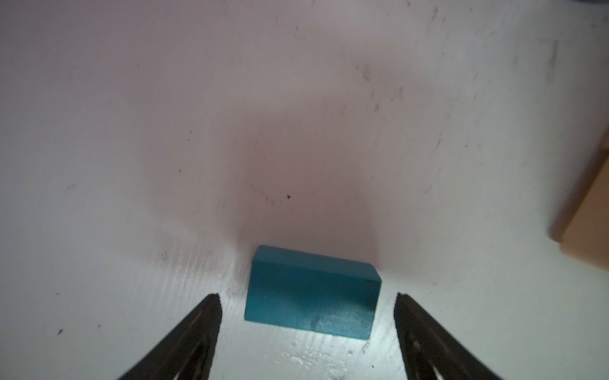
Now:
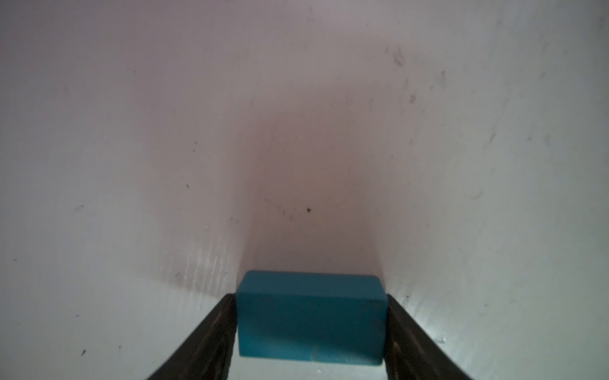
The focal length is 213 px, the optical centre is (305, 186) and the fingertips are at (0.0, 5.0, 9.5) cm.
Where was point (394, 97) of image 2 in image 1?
[362, 105]
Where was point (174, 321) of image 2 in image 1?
[157, 300]
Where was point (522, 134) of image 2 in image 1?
[461, 143]
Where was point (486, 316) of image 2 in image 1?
[435, 294]
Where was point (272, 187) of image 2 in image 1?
[257, 176]
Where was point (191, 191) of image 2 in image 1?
[182, 176]
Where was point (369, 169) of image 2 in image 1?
[341, 164]
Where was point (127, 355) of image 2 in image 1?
[107, 334]
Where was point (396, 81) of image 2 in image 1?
[364, 93]
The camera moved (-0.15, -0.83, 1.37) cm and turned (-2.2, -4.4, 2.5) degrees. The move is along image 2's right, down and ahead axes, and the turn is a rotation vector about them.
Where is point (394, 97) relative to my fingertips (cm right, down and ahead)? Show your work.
Match in image 1: (362, 105)
Lens distortion: small
With the camera's turn undone = (362, 105) rotated by (2.2, 4.4, -2.5) degrees = (377, 91)
Shift in x = 377 - 394 = -17 px
Pixels from centre = 377 - 305 = 72 px
Depth = (focal length * move right - pixels from centre * move ahead) / shift = (213 * (-0.15) - 72 * 1.37) / (-17) = (-31.95 - 98.64) / (-17) = -130.59 / (-17) = 7.7 cm
Right of the camera ≈ 3.2 cm
Down from the camera ≈ -3.0 cm
From the fingertips = (right, down, depth) - fingertips = (3.2, -3.0, 7.7) - (0.0, 5.0, 9.5) = (3.2, -8.0, -1.8) cm
Is that point where the fingertips would close? no
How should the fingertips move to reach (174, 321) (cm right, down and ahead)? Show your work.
Match in image 1: (157, 300)
Lens distortion: small
With the camera's turn undone = (157, 300) rotated by (2.2, 4.4, -2.5) degrees = (187, 290)
Shift in y = 290 - 321 = -31 px
Pixels from centre = 290 - 186 = 104 px
Depth = (focal length * move down - pixels from centre * move ahead) / shift = (213 * (-0.83) - 104 * 1.37) / (-31) = (-176.79 - 142.48) / (-31) = -319.27 / (-31) = 10.3 cm
Right of the camera ≈ -6.3 cm
Down from the camera ≈ 6.1 cm
From the fingertips = (right, down, depth) - fingertips = (-6.3, 6.1, 10.3) - (0.0, 5.0, 9.5) = (-6.3, 1.1, 0.8) cm
Is that point where the fingertips would close? no
